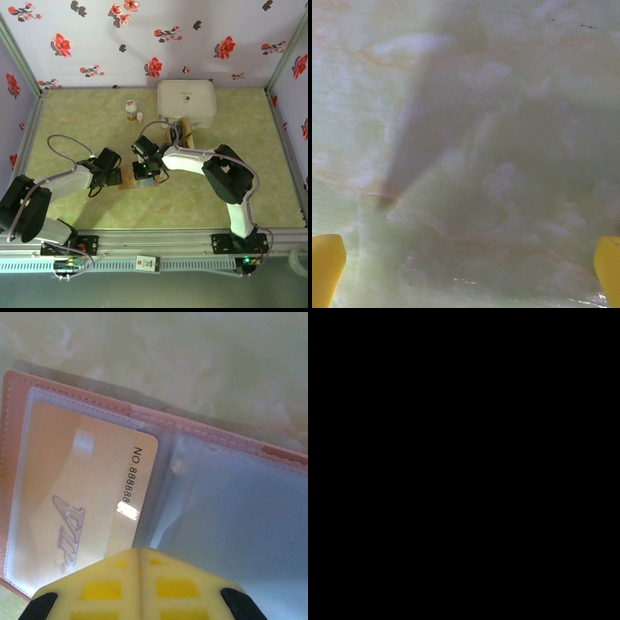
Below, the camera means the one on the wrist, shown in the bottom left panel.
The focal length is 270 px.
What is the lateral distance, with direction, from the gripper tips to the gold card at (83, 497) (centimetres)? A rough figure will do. left by 2 centimetres
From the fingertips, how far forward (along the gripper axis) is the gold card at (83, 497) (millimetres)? 21 millimetres
